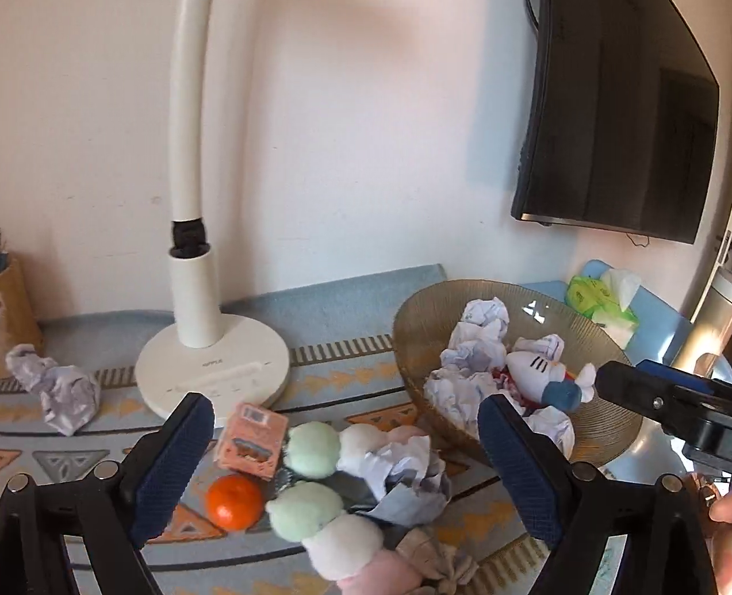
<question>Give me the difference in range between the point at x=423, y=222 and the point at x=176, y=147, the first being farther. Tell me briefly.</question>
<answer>22.0 cm farther.</answer>
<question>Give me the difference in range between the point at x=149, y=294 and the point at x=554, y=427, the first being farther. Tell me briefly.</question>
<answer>11.4 cm farther.</answer>
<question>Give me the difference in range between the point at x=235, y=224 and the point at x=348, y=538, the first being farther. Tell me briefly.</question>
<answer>18.4 cm farther.</answer>
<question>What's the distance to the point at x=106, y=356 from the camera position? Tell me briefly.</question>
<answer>Looks like 30.4 cm.</answer>
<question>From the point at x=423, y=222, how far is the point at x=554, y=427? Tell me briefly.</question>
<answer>approx 30.4 cm</answer>
